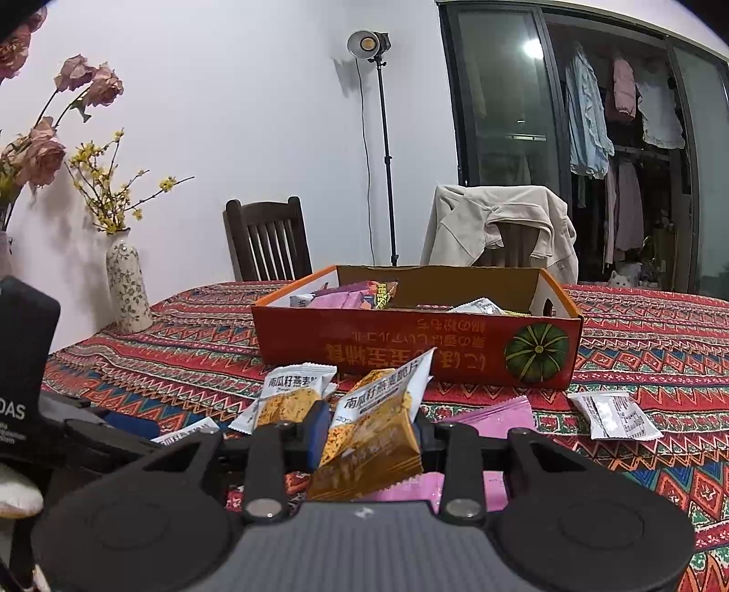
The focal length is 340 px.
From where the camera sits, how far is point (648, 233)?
8.476 ft

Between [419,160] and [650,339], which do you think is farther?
[419,160]

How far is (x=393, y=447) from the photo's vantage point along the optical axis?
9.7cm

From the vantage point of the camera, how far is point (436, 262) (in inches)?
45.97

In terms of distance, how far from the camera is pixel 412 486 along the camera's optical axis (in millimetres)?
158

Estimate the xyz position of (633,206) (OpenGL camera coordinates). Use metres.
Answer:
(2.553, 1.167, -2.316)

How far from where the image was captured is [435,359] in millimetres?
298

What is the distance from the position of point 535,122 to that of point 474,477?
7.274 ft

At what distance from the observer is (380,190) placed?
5.775 ft

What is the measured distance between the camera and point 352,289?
38.5 centimetres

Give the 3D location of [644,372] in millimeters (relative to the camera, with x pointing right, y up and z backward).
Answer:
(298, -46, -269)

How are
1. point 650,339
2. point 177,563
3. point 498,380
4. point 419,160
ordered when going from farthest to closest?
point 419,160
point 650,339
point 498,380
point 177,563

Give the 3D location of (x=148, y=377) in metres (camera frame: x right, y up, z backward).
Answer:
(-0.268, -0.060, -0.353)

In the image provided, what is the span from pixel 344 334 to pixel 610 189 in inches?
125.37

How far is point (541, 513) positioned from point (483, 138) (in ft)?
6.98

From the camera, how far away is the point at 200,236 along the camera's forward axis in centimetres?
82.4

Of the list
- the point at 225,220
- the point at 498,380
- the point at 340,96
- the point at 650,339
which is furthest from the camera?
the point at 340,96

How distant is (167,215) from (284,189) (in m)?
0.55

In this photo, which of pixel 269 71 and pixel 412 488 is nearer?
pixel 412 488

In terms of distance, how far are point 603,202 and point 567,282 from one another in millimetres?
2226

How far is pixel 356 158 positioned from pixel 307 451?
1.83 m

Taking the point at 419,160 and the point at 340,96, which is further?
the point at 419,160

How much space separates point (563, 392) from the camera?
0.26 metres
